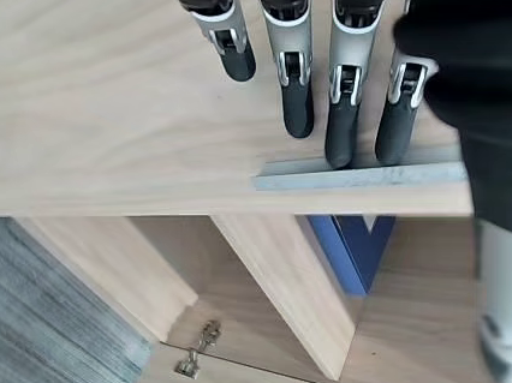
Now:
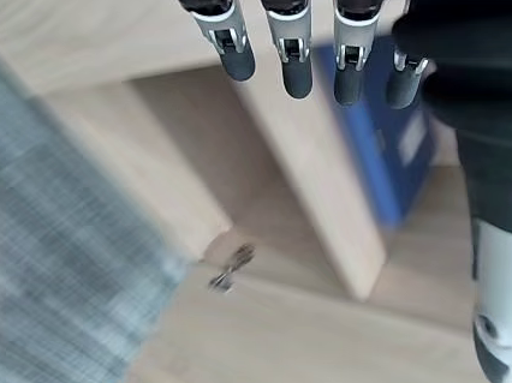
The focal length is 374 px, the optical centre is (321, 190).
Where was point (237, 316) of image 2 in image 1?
out of view
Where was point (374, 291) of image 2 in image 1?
[345, 369]
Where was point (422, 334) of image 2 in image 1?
out of view
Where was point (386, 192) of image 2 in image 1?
[347, 266]
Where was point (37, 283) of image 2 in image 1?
out of view
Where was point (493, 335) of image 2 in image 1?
on the gripper
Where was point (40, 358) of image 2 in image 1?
out of view
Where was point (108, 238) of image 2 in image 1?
[61, 332]
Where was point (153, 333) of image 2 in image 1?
out of view
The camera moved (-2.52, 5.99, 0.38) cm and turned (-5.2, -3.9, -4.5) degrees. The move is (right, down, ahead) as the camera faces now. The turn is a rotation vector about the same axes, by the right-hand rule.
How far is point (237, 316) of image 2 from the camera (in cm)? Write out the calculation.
In image 1: out of view, so can't triangulate
Estimated depth ≈ 64.3 cm
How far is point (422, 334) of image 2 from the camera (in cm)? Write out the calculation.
In image 1: out of view, so can't triangulate
Estimated depth ≈ 50.2 cm
